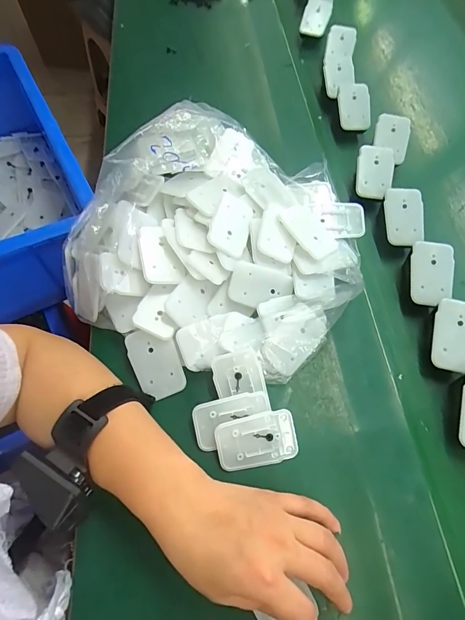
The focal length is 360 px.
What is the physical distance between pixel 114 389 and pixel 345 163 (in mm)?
409

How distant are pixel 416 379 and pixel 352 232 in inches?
6.61

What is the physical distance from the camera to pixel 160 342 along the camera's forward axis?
0.344m

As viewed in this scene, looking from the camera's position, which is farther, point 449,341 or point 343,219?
point 343,219

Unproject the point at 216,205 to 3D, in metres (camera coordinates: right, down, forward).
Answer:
(-0.018, -0.113, 0.384)

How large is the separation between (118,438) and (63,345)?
10.8cm

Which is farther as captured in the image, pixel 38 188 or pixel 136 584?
pixel 38 188

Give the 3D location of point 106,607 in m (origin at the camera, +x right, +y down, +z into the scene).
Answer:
(-0.124, 0.294, 0.352)

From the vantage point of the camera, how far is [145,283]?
36.0cm

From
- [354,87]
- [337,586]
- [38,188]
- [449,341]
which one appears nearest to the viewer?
[337,586]

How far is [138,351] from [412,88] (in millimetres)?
531

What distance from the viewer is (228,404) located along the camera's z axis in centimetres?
31.9

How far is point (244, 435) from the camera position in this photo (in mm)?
312

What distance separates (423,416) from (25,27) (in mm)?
1605

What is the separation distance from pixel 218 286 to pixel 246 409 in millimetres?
124

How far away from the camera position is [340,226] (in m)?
0.398

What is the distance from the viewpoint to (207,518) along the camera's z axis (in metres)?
0.240

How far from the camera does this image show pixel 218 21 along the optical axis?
54.6cm

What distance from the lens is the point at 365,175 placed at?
0.429m

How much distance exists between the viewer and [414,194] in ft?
1.312

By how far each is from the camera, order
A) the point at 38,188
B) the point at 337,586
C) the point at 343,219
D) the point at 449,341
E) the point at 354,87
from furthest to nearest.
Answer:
the point at 38,188, the point at 354,87, the point at 343,219, the point at 449,341, the point at 337,586

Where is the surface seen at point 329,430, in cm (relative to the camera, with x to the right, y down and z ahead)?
(9.0, 11.2, 33.1)
